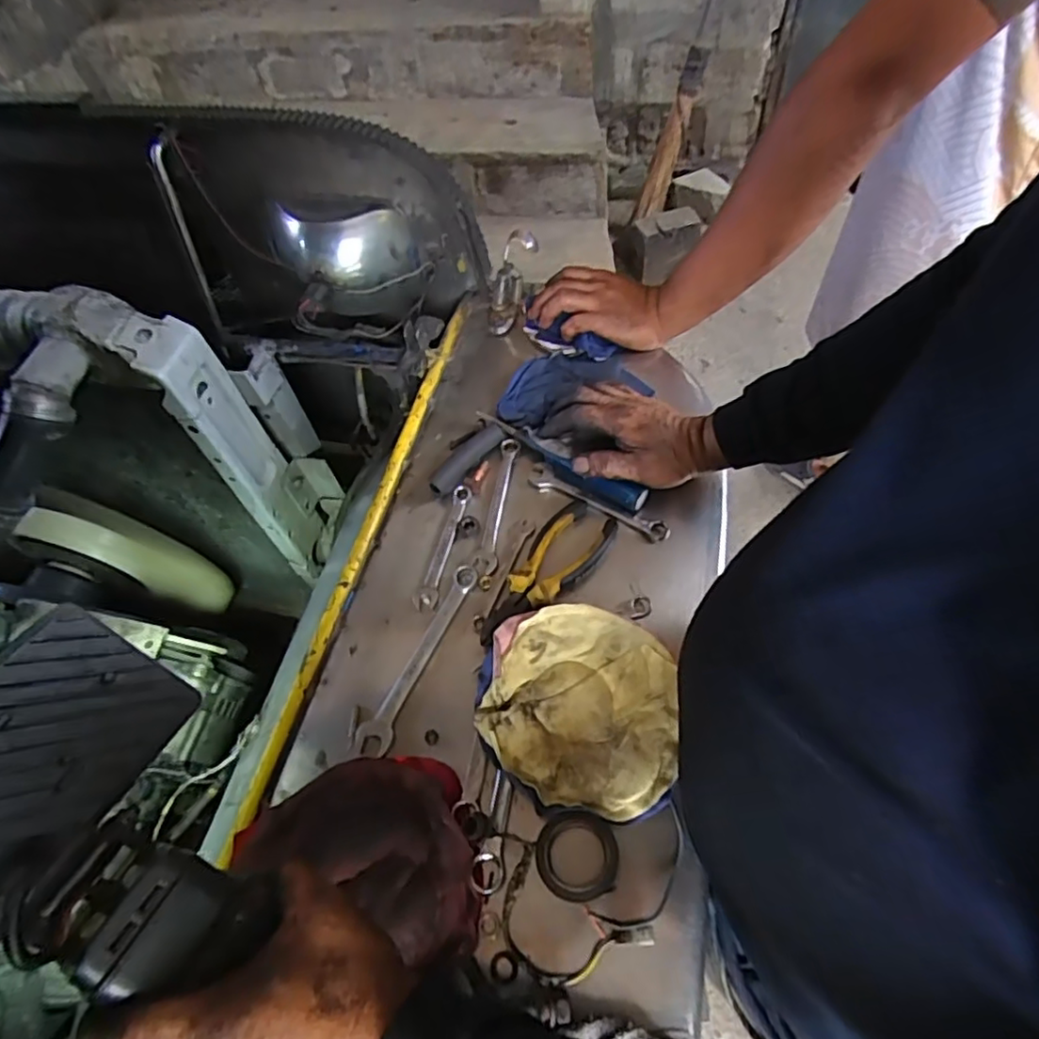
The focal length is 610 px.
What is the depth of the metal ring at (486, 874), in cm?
40.8
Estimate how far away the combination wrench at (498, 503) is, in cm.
56.9
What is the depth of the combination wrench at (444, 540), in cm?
54.9
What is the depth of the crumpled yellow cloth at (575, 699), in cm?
45.6
